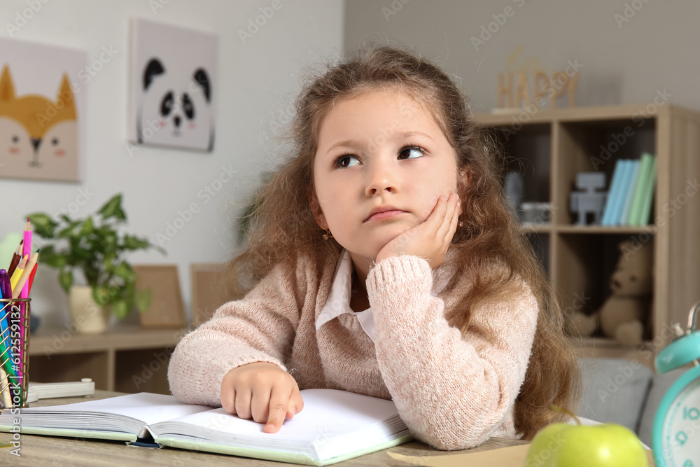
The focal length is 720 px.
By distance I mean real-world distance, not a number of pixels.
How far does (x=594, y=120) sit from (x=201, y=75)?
1589 millimetres

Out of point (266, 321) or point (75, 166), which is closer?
point (266, 321)

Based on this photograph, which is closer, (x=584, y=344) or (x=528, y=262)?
(x=528, y=262)

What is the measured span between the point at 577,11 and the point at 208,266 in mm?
1811

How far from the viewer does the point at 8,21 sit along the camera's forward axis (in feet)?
8.13

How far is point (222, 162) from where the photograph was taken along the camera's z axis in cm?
314

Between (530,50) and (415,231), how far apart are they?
7.92 ft

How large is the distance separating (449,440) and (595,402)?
3.68ft

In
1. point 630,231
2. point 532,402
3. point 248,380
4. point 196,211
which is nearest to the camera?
point 248,380

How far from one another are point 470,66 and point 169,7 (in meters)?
1.30

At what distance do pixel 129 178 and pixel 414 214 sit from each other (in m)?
2.19

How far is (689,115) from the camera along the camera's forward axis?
2.50 m

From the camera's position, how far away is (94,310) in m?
2.48

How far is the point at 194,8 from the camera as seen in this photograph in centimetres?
302

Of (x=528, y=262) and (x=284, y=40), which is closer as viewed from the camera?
(x=528, y=262)

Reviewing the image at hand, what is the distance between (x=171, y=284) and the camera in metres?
2.84

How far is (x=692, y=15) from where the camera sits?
8.57ft

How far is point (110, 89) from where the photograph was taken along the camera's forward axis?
9.05 feet

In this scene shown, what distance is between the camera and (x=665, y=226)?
7.86 feet

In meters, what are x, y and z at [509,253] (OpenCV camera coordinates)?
(0.21, 0.03, 0.96)

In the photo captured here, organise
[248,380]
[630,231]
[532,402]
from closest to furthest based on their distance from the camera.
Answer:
[248,380] → [532,402] → [630,231]

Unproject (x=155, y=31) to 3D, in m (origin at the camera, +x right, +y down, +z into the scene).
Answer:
(-0.77, -0.80, 2.87)

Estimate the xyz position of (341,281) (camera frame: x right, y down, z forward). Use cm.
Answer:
(-1, 6, 95)
